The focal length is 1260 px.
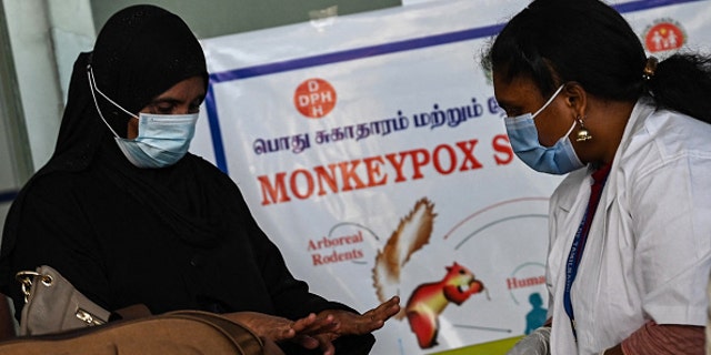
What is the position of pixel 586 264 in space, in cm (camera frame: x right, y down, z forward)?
(50, 19, 274)

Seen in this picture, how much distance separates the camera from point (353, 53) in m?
4.25

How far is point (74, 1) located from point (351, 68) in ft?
3.61

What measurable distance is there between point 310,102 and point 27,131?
1.08 meters

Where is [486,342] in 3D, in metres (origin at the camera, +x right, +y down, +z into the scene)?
(0.45, 0.56, 4.30)

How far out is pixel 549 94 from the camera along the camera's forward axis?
2756mm

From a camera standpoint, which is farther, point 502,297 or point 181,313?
point 502,297

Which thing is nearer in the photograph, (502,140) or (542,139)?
(542,139)

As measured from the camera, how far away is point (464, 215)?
169 inches

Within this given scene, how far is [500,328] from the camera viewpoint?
4301 mm

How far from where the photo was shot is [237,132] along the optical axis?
429 centimetres

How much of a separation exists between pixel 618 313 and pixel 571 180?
1.65ft

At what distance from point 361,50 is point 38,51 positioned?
1.21 m

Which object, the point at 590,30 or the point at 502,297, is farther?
the point at 502,297

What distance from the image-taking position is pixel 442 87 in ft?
14.0

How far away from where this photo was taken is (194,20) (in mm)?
4551

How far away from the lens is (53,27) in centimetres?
455

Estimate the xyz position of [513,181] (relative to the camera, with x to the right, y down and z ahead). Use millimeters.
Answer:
(538, 13, 4277)

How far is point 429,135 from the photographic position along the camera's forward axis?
427 centimetres

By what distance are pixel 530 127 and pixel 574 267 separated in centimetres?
33

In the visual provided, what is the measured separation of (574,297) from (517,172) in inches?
61.0
